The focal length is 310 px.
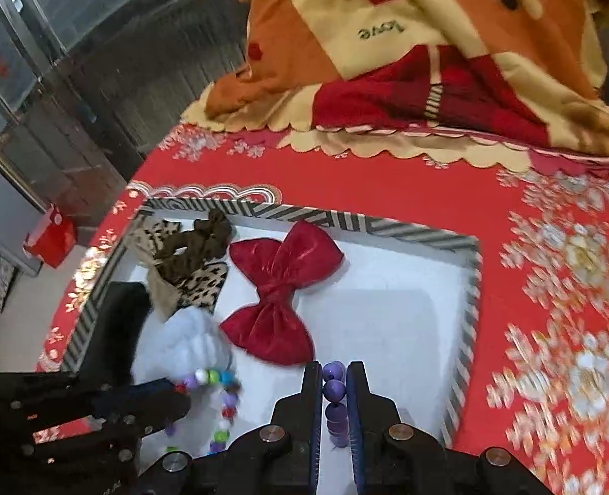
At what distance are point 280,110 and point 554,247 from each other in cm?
33.9

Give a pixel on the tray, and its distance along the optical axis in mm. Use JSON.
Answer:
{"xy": [469, 308], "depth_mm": 169}

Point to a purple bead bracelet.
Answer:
(336, 389)

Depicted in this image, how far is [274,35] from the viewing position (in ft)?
1.216

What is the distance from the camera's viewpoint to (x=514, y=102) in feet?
0.900

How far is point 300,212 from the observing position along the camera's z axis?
0.244 meters

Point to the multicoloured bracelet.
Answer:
(227, 397)

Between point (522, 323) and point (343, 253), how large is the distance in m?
0.149

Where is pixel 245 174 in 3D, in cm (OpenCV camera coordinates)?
(-6.8, -8.5, 35.0)

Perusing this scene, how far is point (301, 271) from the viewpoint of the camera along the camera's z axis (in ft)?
0.753

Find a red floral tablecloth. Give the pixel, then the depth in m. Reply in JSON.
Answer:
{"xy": [579, 318], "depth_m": 0.166}

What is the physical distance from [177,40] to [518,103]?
0.736 meters

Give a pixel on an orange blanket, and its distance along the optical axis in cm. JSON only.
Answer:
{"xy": [426, 33], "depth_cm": 30.6}

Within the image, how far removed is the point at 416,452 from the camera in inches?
2.30

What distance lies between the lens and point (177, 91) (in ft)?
2.506

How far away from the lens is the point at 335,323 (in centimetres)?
21.6

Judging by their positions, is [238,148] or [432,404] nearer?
[432,404]

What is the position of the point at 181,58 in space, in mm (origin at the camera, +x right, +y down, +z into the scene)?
(-319, -496, 657)

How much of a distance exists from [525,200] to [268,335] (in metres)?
0.253

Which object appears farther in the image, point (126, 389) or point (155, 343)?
point (155, 343)

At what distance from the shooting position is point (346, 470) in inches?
6.19
